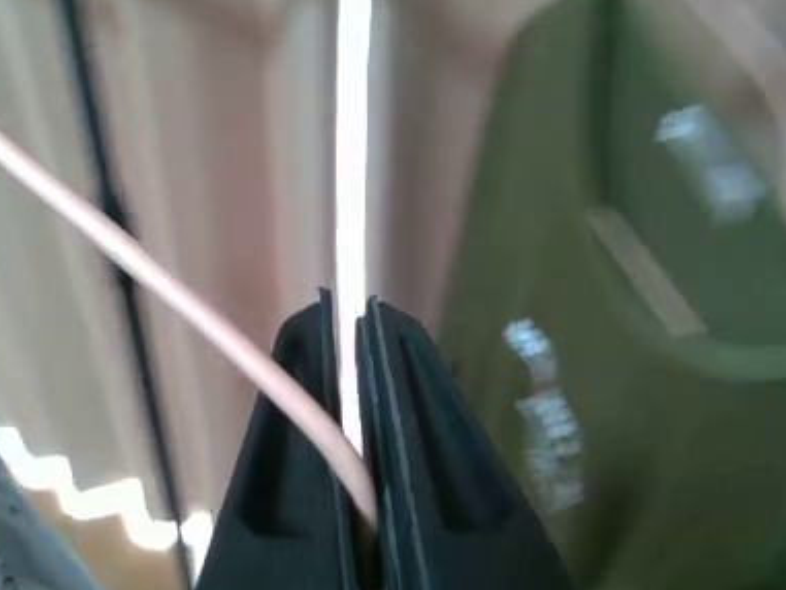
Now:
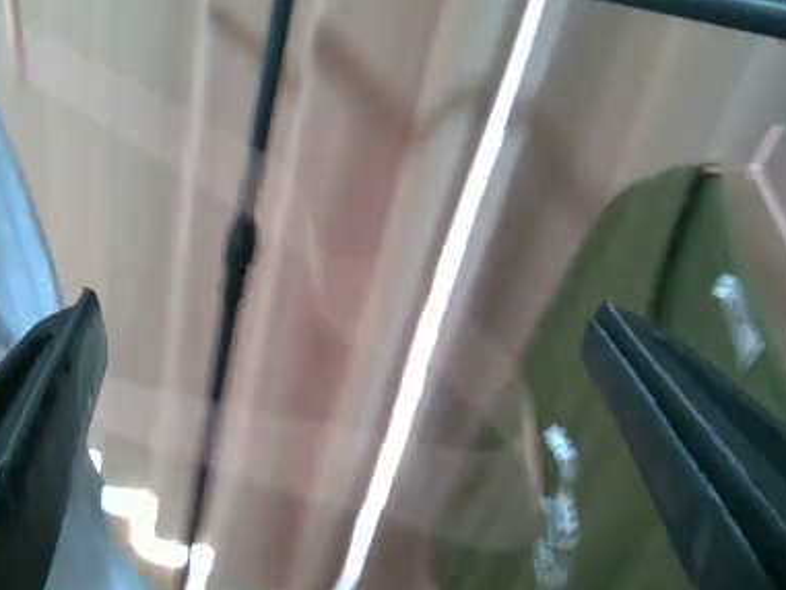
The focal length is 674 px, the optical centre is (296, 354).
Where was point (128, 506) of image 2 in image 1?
[113, 502]
